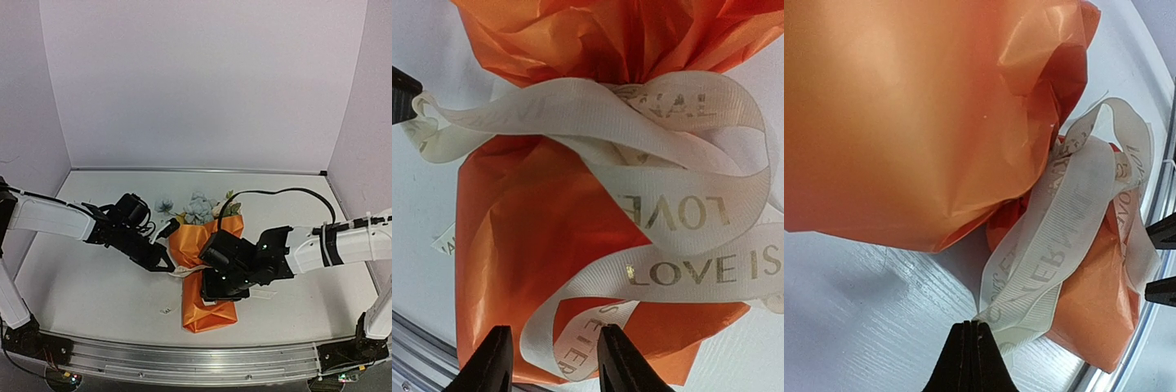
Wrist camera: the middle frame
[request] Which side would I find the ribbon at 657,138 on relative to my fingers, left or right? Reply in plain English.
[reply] The ribbon at 657,138 is positioned to the gripper's right.
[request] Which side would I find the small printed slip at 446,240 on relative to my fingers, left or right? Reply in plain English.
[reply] The small printed slip at 446,240 is positioned to the gripper's left.
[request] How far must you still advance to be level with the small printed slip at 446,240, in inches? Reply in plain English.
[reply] In the pointing direction, the distance still to close between the jaws and the small printed slip at 446,240 is 3.9 in.
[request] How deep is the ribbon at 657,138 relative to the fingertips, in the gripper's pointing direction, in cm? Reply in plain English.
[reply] Along where the gripper points, the separation between its tips and the ribbon at 657,138 is 1.0 cm.
